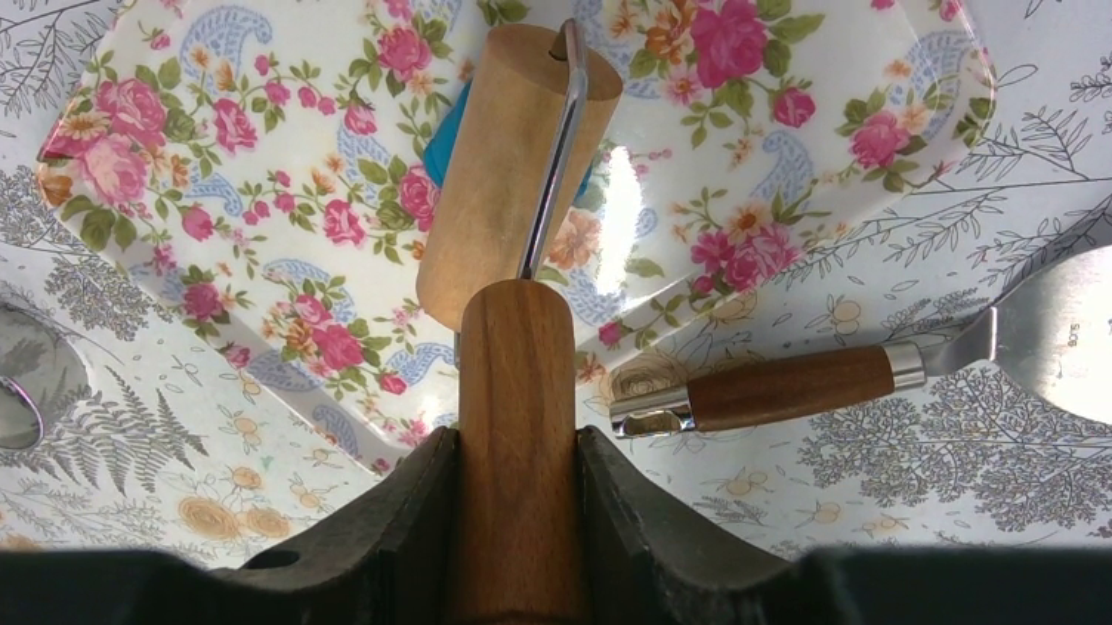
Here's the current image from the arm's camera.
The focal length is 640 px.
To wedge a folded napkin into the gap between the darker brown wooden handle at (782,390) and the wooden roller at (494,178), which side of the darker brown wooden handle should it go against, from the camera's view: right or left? Left.
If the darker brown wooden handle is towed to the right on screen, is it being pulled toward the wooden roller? No.
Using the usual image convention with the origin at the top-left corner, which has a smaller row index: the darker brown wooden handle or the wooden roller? The wooden roller.
